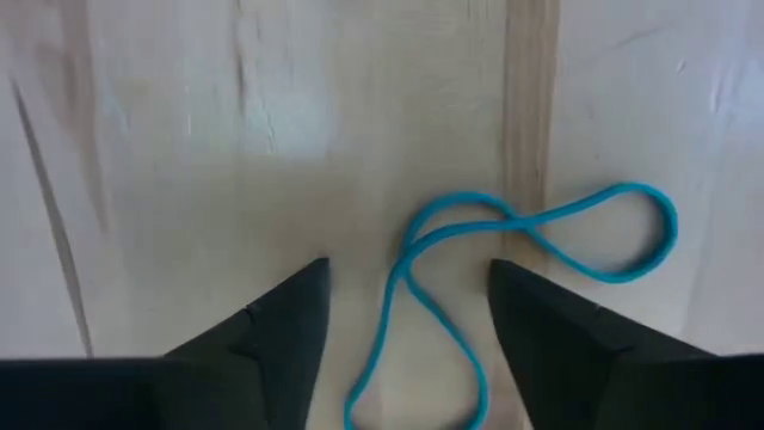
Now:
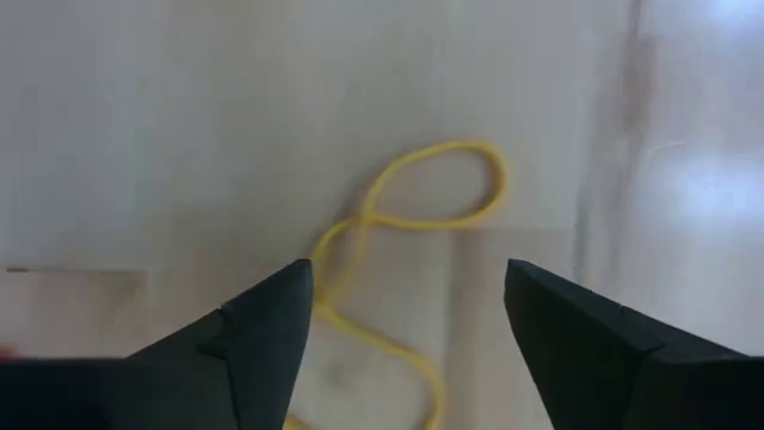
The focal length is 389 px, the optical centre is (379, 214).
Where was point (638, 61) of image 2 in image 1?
out of view
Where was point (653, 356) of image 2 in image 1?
on the gripper
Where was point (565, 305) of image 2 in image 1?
on the gripper
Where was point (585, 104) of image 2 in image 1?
out of view
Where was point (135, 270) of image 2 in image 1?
out of view
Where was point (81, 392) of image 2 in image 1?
on the gripper
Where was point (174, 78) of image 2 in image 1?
out of view
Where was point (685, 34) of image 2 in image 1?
out of view
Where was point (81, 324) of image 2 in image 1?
out of view
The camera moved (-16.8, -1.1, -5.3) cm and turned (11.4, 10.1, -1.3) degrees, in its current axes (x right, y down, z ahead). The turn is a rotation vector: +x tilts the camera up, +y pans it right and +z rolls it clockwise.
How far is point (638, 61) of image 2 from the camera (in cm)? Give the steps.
Match in image 1: out of view, so can't triangulate
Depth by eye ≈ 12.7 cm
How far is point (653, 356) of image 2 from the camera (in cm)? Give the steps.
Match in image 1: it moves with the camera, so can't triangulate
Depth by eye ≈ 5.8 cm
